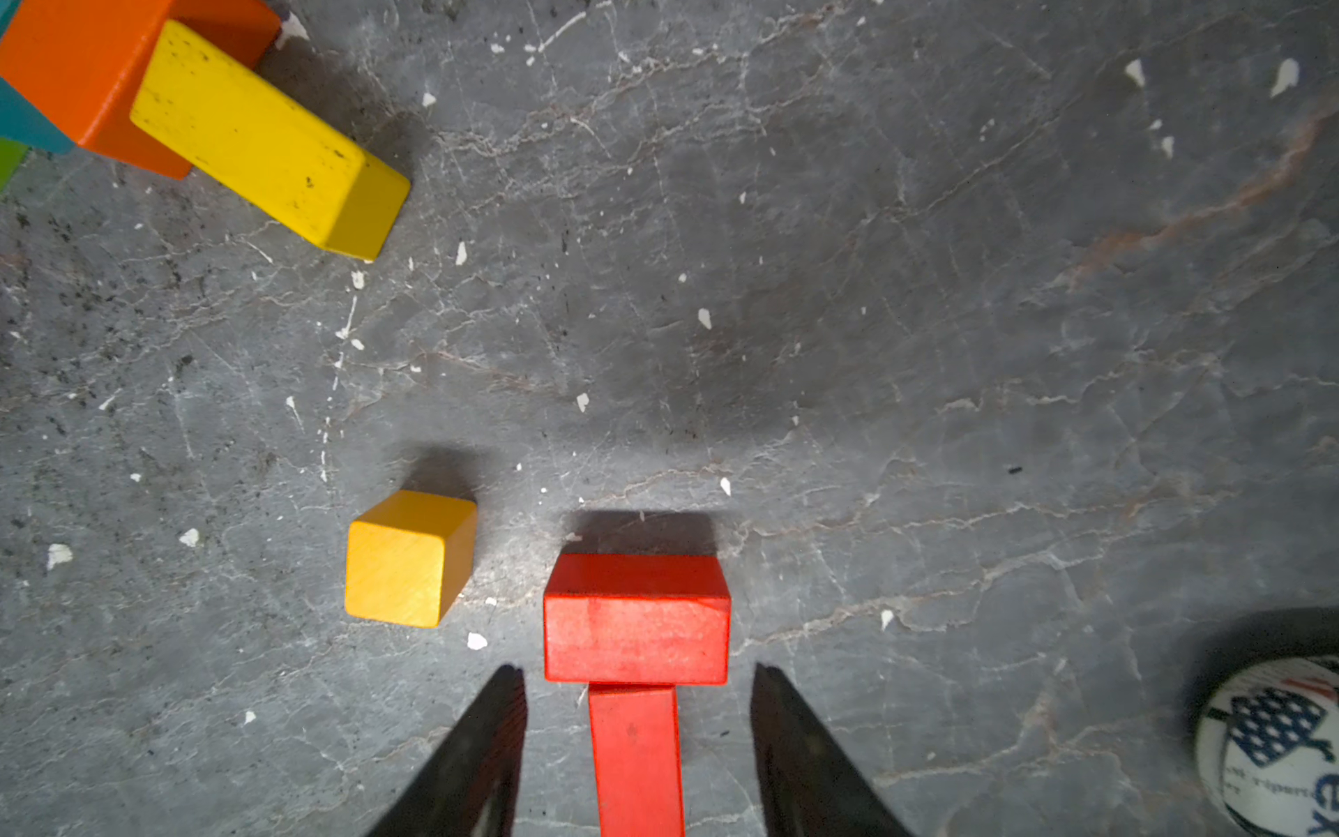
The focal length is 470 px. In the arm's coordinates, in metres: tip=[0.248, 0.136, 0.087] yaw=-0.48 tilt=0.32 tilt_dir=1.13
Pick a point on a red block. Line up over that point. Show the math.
Red block: pixel (634, 612)
Going straight down, the gripper lands at: (655, 532)
Gap right in the image ≈ -0.006 m
Gap up in the image ≈ -0.014 m
Image right, in the arm's axes = (cos(yaw), sin(yaw)) = (cos(-0.48), sin(-0.48)) = (0.887, -0.462)
Image up, in the arm's axes = (-sin(yaw), cos(yaw)) = (0.462, 0.887)
Move = gap right × image right + gap up × image up = -0.006 × (0.887, -0.462) + (-0.014) × (0.462, 0.887) = (-0.012, -0.010) m
Goal = tip + move = (0.248, 0.136) + (-0.012, -0.010) = (0.236, 0.126) m
Length of the move = √((-0.012)² + (-0.010)²) = 0.016 m
Lined up before moving (within 0.02 m)? 0.016 < 0.02, so yes
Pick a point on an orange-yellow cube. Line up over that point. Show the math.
Orange-yellow cube: pixel (411, 542)
Going straight down, the gripper lands at: (655, 532)
Gap right in the image ≈ -0.074 m
Gap up in the image ≈ 0.009 m (measured parallel to the ground, though from here the point appears below the landing spot)
Image right, in the arm's axes = (cos(yaw), sin(yaw)) = (cos(-0.48), sin(-0.48)) = (0.887, -0.462)
Image up, in the arm's axes = (-sin(yaw), cos(yaw)) = (0.462, 0.887)
Move = gap right × image right + gap up × image up = -0.074 × (0.887, -0.462) + 0.009 × (0.462, 0.887) = (-0.061, 0.042) m
Goal = tip + move = (0.248, 0.136) + (-0.061, 0.042) = (0.187, 0.178) m
Length of the move = √((-0.061)² + 0.042²) = 0.074 m
Lined up before moving (within 0.02 m)? 0.074 ≥ 0.02, so no
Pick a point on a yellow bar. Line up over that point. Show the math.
Yellow bar: pixel (206, 106)
Going straight down, the gripper lands at: (655, 532)
Gap right in the image ≈ -0.120 m
Gap up in the image ≈ 0.122 m
Image right, in the arm's axes = (cos(yaw), sin(yaw)) = (cos(-0.48), sin(-0.48)) = (0.887, -0.462)
Image up, in the arm's axes = (-sin(yaw), cos(yaw)) = (0.462, 0.887)
Move = gap right × image right + gap up × image up = -0.120 × (0.887, -0.462) + 0.122 × (0.462, 0.887) = (-0.050, 0.164) m
Goal = tip + move = (0.248, 0.136) + (-0.050, 0.164) = (0.198, 0.300) m
Length of the move = √((-0.050)² + 0.164²) = 0.171 m
Lined up before moving (within 0.02 m)? 0.171 ≥ 0.02, so no
